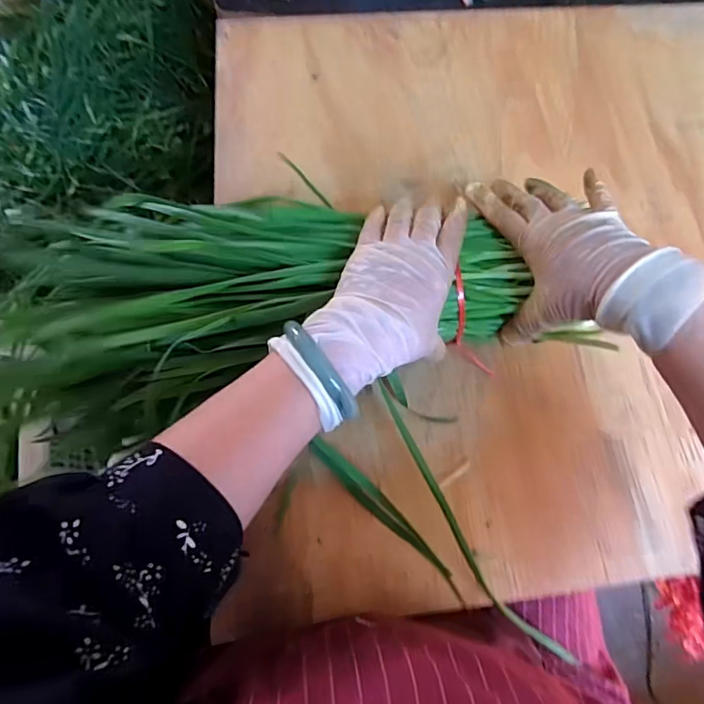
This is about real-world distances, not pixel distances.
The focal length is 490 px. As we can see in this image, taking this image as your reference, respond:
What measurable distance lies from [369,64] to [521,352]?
1.163 feet

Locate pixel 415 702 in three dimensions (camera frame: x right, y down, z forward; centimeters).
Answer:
(2.7, 14.2, 22.5)

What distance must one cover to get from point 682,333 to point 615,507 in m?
0.198

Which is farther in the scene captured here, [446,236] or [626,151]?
[626,151]

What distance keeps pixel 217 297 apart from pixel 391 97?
308mm

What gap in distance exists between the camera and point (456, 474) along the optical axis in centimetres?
40.4

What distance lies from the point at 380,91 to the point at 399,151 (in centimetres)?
7.9

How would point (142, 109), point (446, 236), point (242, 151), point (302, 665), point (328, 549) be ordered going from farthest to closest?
point (142, 109) → point (242, 151) → point (328, 549) → point (446, 236) → point (302, 665)

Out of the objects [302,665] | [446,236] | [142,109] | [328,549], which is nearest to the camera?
[302,665]

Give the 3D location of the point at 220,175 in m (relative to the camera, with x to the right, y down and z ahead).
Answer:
(-0.129, -0.175, 0.470)

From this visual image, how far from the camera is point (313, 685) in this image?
0.243 m

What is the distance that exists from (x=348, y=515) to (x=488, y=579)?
4.47 inches

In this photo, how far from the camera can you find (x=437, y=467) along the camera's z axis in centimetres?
40.7

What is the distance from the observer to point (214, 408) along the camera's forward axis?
0.918 feet

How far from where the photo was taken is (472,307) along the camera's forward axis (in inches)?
14.13

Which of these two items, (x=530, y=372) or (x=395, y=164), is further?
(x=395, y=164)

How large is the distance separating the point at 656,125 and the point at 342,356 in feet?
1.557

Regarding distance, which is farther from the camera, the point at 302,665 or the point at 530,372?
the point at 530,372

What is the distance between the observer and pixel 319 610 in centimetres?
38.0

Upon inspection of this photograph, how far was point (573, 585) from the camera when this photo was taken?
1.276 ft

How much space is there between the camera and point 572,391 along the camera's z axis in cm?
42.5

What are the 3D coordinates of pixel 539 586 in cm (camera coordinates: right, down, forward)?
(14.0, 17.1, 38.9)

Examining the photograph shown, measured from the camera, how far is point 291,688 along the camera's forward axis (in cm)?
24.4
